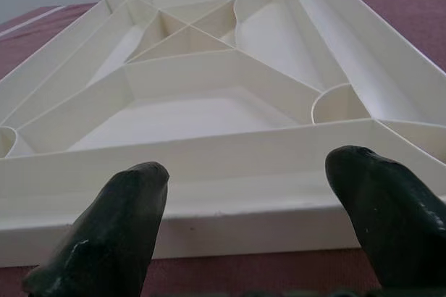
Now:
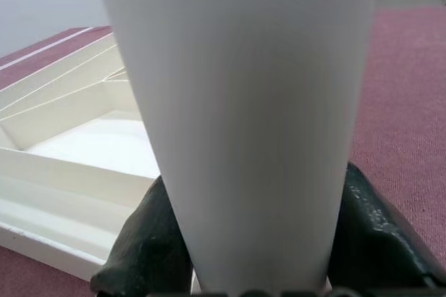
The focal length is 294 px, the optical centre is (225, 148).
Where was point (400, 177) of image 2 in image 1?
hidden
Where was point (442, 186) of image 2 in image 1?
out of view
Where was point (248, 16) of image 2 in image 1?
out of view
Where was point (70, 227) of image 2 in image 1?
hidden
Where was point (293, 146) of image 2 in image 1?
out of view
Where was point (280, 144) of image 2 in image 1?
out of view
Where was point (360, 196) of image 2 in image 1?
on the gripper
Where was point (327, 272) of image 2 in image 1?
on the gripper
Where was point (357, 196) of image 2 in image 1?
on the gripper
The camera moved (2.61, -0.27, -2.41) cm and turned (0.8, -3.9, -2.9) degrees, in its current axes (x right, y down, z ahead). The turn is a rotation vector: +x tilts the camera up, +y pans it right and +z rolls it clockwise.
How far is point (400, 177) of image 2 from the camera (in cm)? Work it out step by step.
Same point in image 1: hidden, so can't triangulate
Depth by eye ≈ 20.5 cm
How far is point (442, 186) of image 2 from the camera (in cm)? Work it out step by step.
Same point in image 1: out of view, so can't triangulate
Depth by eye ≈ 19.6 cm
